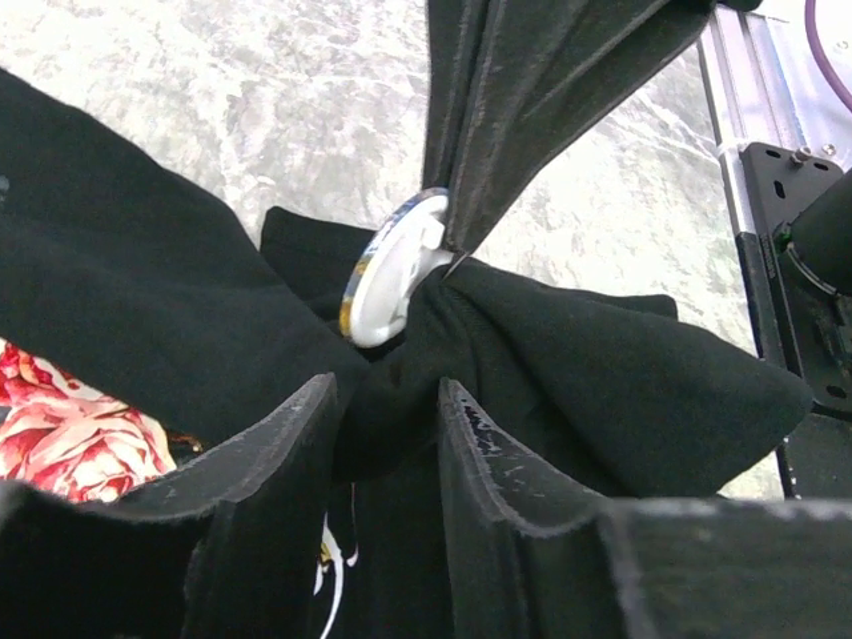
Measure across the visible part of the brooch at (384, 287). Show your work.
Real size ≈ 4.0 cm
Edges: (348, 339), (448, 197)
Size in pixels = √((448 − 348)² + (339 − 197)²) = 174 px
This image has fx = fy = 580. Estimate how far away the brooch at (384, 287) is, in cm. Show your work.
Distance from the camera = focal length × real size ÷ size in pixels = 580 × 4.0 ÷ 174 = 13.3 cm
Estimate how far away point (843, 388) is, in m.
0.292
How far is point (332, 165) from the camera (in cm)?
32.7
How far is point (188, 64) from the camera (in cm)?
35.1
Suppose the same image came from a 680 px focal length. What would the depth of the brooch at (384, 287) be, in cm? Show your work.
Distance from the camera = focal length × real size ÷ size in pixels = 680 × 4.0 ÷ 174 = 15.6 cm
